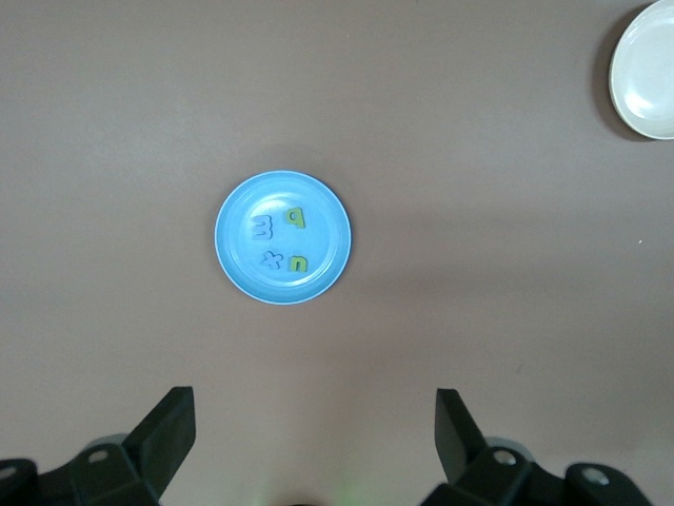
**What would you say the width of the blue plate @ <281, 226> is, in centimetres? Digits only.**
19.9

